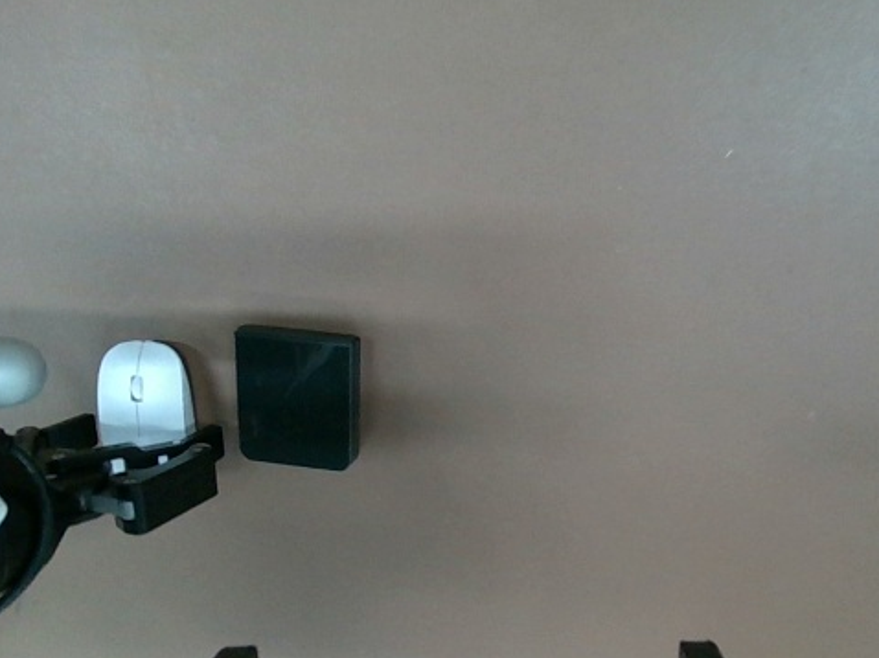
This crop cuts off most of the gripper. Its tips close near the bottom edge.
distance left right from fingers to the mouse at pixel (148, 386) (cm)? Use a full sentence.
Measured left/right from the fingertips, the mouse at pixel (148, 386) sits 20 cm to the left.

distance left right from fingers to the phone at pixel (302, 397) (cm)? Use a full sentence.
Measured left/right from the fingertips, the phone at pixel (302, 397) sits 11 cm to the left.

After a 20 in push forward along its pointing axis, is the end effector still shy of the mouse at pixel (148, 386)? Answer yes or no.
No

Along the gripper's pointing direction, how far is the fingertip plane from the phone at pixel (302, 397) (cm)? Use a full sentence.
Counting only the direction the gripper points, the phone at pixel (302, 397) is ahead of the jaw tips by 26 cm.

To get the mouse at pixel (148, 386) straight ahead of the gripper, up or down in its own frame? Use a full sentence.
To aim directly at the mouse at pixel (148, 386), the end effector must shift, in its own frame, up.

